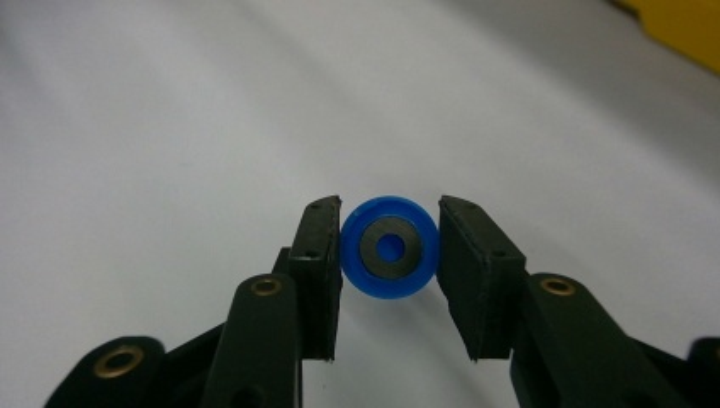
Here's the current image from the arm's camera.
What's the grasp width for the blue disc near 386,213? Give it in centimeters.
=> 2.3 centimeters.
